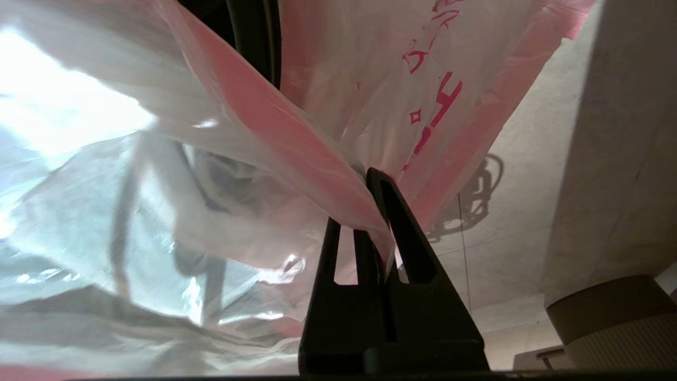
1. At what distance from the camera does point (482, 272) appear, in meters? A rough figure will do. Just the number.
0.74
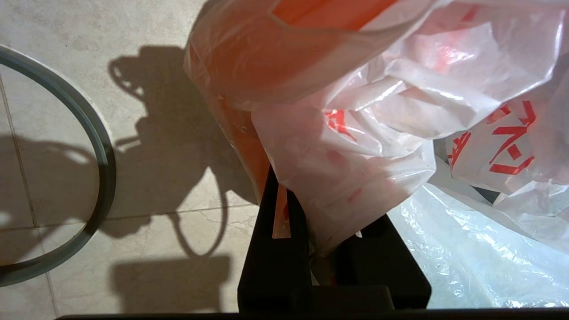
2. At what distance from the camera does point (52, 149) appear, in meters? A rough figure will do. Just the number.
0.32
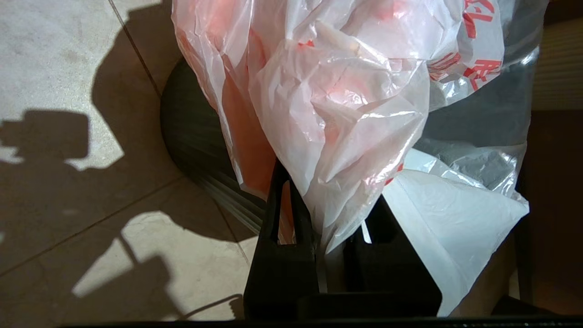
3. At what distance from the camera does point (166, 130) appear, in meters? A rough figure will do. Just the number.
0.36
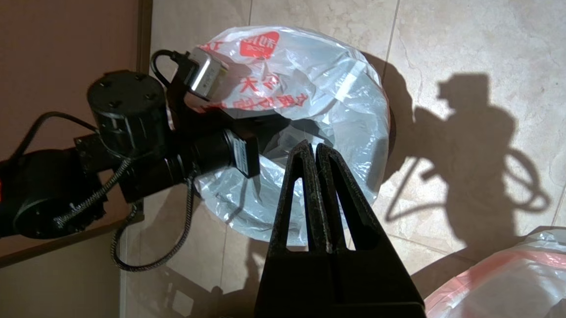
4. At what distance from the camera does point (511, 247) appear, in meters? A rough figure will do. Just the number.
0.50
